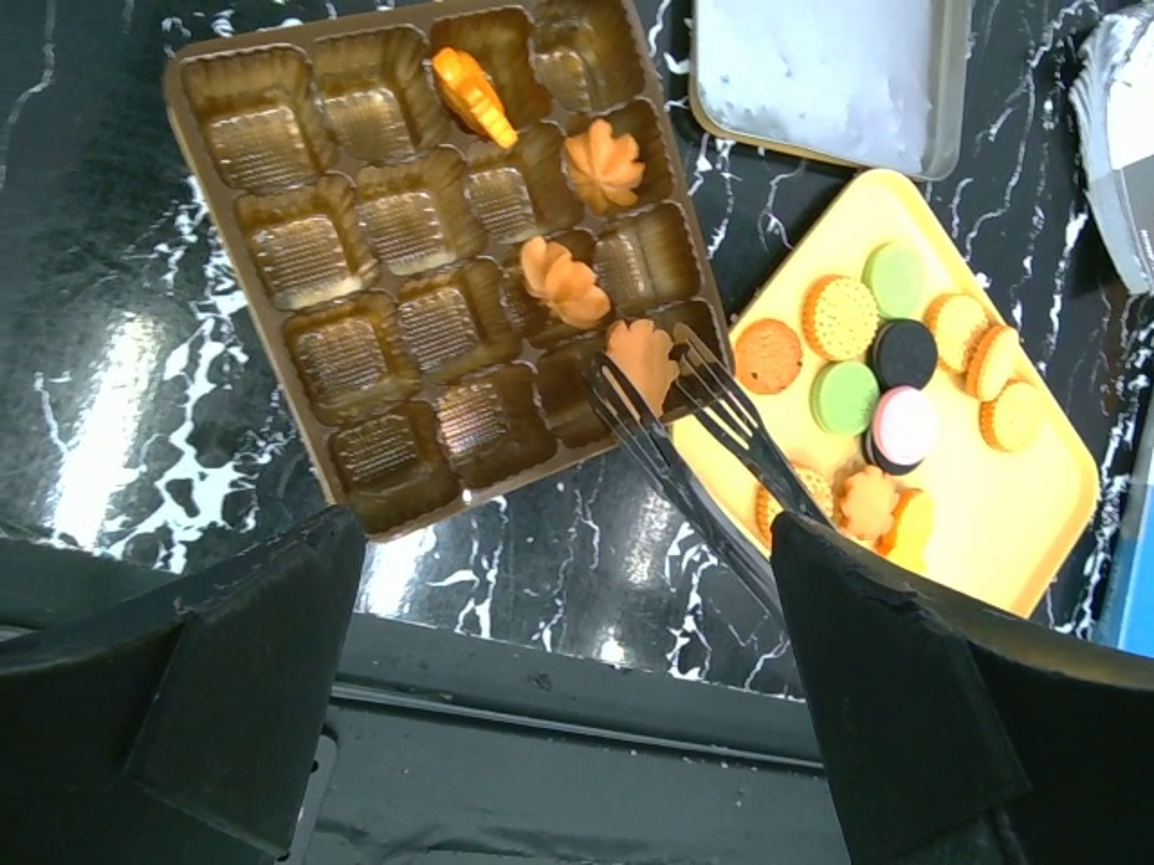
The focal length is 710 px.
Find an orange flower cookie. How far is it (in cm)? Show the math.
Pixel: (606, 170)
Edges: (592, 122), (617, 203)
Span in the image = sqrt((617 - 592)^2 + (203 - 122)^2) = 85 px
Real span: about 3.4 cm
Distance from the camera = focal length * real span / span in the image = 710 * 3.4 / 85 = 28.4 cm
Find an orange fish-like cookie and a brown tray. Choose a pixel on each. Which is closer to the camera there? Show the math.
Orange fish-like cookie: at (466, 89), depth: about 25.3 cm
Brown tray: at (374, 224), depth: about 29.4 cm
Compare the depths: 25.3 < 29.4
Answer: orange fish-like cookie
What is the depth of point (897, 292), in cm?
41.1
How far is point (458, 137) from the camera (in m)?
0.268
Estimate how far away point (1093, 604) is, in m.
0.523
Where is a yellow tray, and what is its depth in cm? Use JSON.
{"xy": [1012, 512], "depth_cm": 47.4}
